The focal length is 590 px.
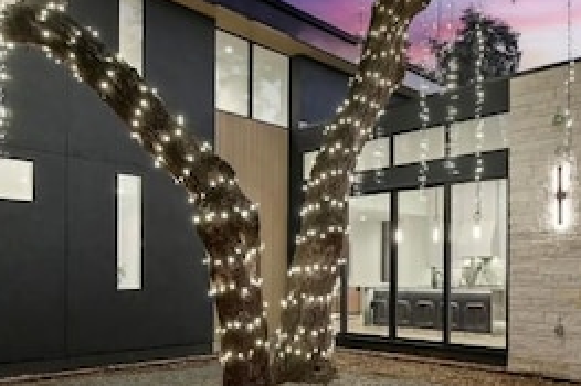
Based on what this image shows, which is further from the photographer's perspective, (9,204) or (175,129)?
(9,204)

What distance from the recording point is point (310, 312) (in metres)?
5.71

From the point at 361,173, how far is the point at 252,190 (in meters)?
1.66

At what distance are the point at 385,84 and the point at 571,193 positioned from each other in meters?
2.30

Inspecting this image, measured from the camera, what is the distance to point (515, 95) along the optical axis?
6.85m

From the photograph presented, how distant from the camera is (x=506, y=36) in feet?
48.4

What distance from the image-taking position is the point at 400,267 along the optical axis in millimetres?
9172

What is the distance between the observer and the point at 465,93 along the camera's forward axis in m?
7.43

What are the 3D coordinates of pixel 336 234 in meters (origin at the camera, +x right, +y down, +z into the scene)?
(0.48, 0.43, 5.78)

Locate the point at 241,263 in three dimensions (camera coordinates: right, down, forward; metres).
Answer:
(-0.39, 0.64, 5.19)

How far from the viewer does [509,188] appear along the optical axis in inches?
267

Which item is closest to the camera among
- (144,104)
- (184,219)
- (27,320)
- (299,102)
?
(144,104)

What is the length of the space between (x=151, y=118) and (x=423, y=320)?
5.12 meters

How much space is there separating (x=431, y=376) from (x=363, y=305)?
149 inches

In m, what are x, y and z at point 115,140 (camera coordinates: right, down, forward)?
(-2.04, -0.57, 7.67)

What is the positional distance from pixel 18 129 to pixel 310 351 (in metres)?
3.97

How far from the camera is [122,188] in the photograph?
25.3 ft

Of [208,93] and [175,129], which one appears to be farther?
[208,93]

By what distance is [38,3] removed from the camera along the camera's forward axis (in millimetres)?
5454

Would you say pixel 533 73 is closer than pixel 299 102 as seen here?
Yes

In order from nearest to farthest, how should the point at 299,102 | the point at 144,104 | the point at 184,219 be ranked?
the point at 144,104, the point at 184,219, the point at 299,102

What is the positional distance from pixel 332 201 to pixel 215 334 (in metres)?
3.49

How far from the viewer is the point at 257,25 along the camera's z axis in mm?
9157
